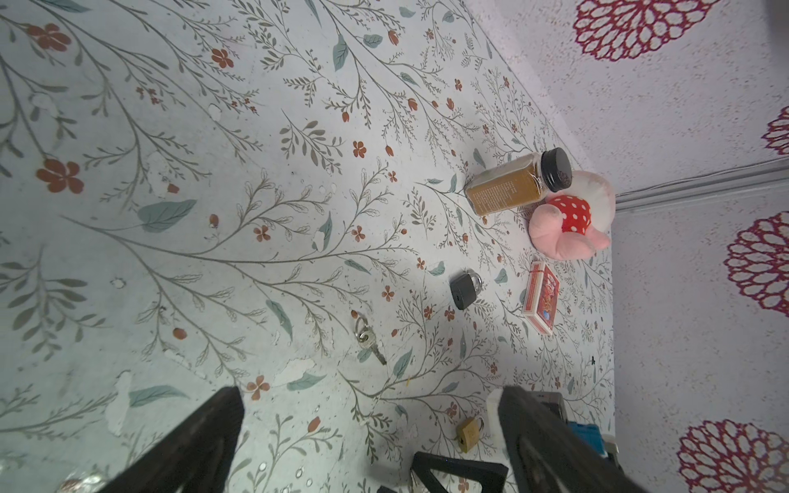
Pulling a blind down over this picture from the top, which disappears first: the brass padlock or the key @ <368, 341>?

The key.

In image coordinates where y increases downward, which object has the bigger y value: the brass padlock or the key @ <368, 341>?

The brass padlock.

